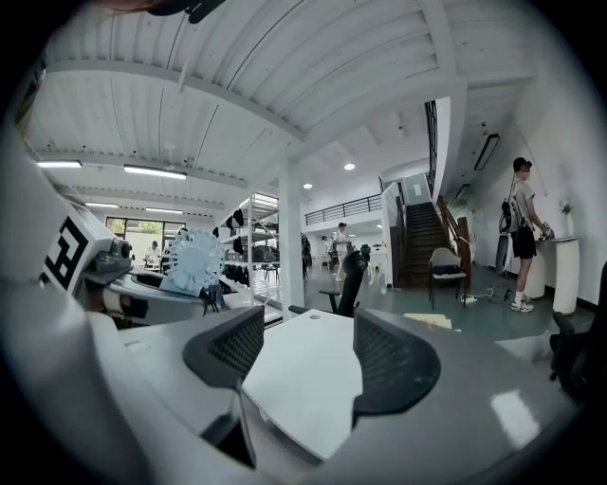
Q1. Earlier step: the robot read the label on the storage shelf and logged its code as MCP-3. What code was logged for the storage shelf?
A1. MCP-3

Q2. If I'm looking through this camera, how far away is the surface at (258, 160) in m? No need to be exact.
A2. 2.4 m

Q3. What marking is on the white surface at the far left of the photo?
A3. A black and white square marker pattern

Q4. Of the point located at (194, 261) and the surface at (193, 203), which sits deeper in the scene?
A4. the surface at (193, 203)

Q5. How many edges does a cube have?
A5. A cube has twelve edges.

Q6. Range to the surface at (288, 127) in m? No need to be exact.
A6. 1.6 m

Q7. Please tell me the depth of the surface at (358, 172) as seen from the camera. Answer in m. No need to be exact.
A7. 6.7 m

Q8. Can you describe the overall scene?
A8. This is a wide fisheye view of a bright, open indoor workspace with a white ceiling and a grey-green floor. There are shelves, chairs and desks, with a staircase leading to an upper level. A few people are in the room, including one on the right wearing a cap and dark shorts.

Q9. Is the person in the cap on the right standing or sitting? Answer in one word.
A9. Standing

